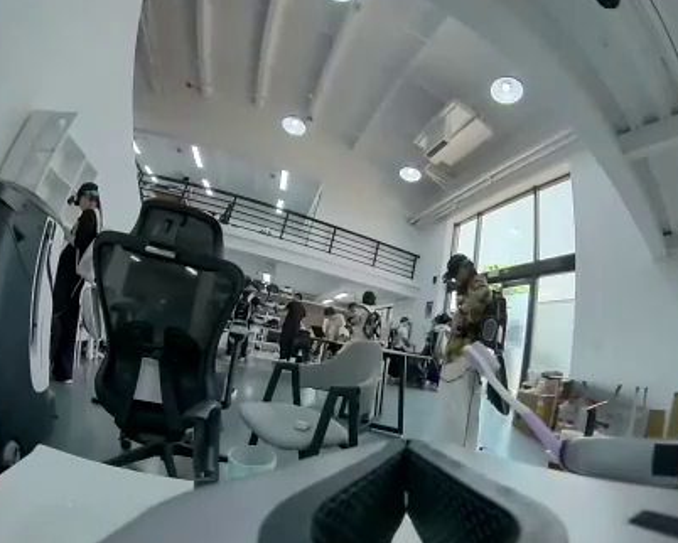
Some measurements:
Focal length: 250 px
Prompt: Which has the larger distance to the camera, the spot at pixel column 430, row 218 or the spot at pixel column 449, row 393?
Response: The spot at pixel column 430, row 218

Prompt: Of the spot at pixel column 397, row 188 and the spot at pixel column 574, row 231, which sits deeper in the scene?
Response: The spot at pixel column 397, row 188

Prompt: Give the depth of the spot at pixel column 279, row 221 relative to the camera. In metres, please. Round it.
Response: Approx. 6.1 meters

